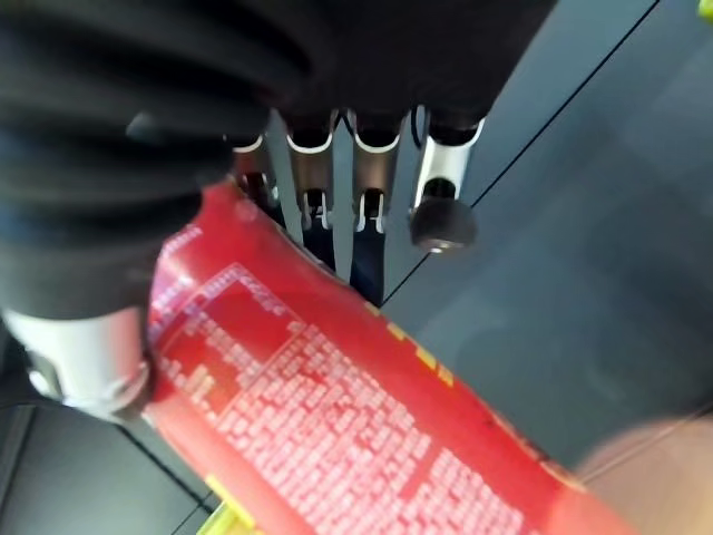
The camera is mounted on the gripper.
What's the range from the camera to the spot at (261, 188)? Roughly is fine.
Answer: I'd say 0.14 m.
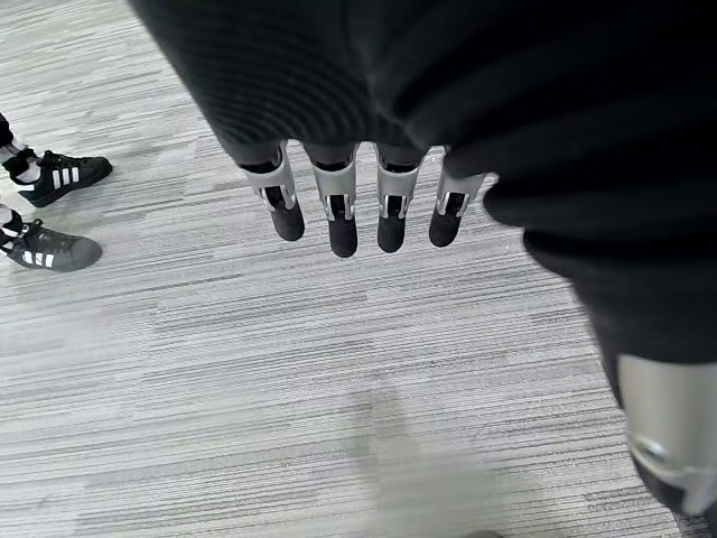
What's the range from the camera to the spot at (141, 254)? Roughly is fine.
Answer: I'd say 0.80 m.
